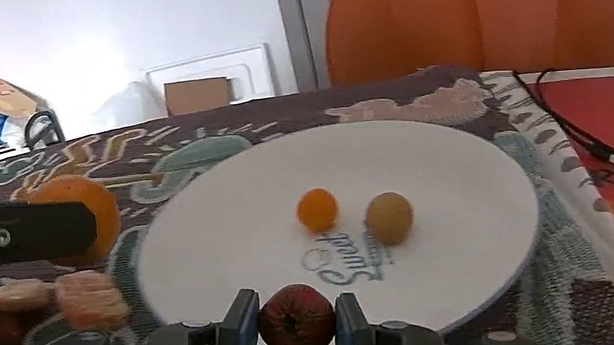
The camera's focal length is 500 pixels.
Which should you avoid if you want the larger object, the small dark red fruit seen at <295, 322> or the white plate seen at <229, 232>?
the small dark red fruit
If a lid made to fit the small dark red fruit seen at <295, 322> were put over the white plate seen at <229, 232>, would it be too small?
yes
